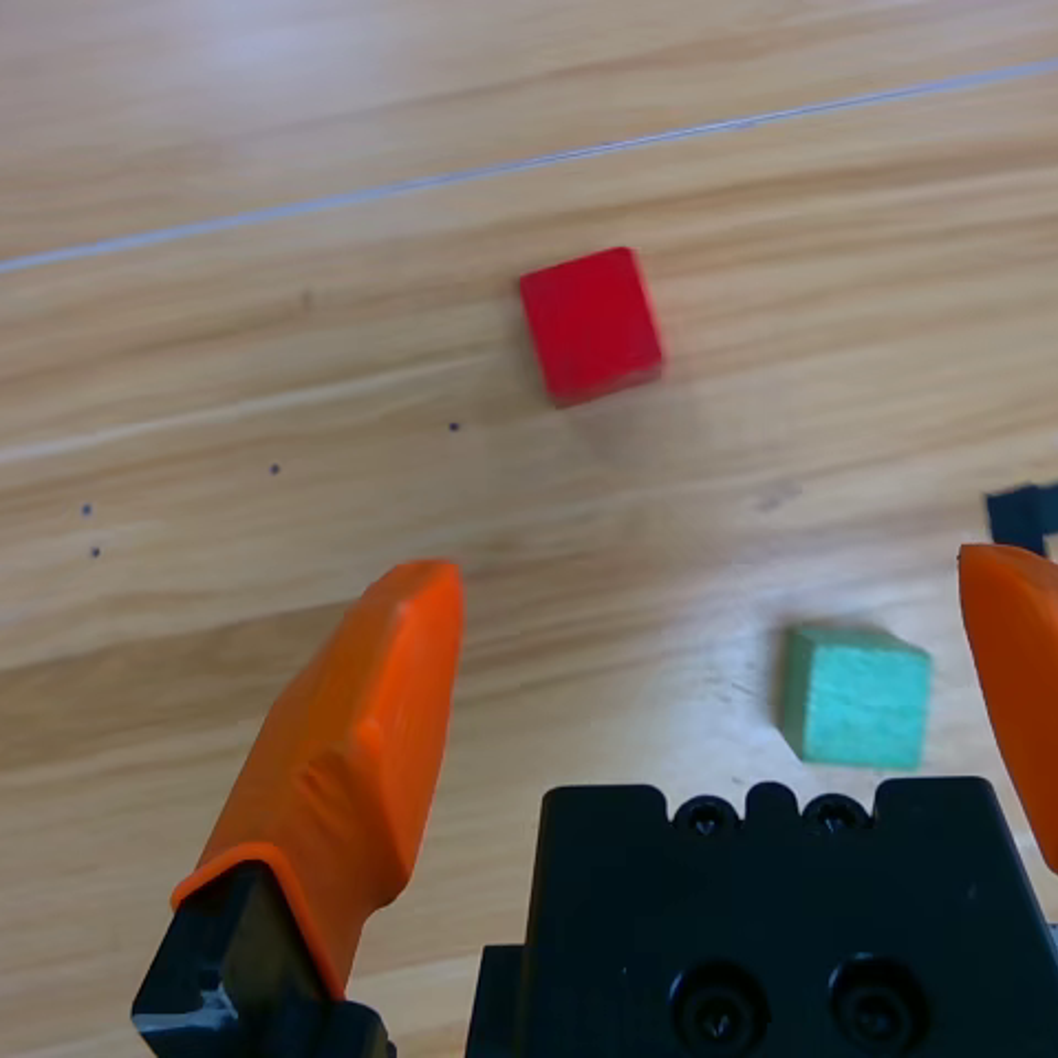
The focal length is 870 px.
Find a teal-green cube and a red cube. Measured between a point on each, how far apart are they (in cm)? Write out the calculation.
Teal-green cube: pixel (854, 682), depth ≈ 28.5 cm
Red cube: pixel (585, 307), depth ≈ 27.9 cm
Offset in the image plane ≈ 15.0 cm
Depth offset = 28.5 − 27.9 = 0.6 cm
Total distance = √(offset in the image plane² + depth offset²) = √(15.0² + 0.6²) = 15.0 cm
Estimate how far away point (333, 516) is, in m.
0.318
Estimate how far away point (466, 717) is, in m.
0.321
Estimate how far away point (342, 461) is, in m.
0.317
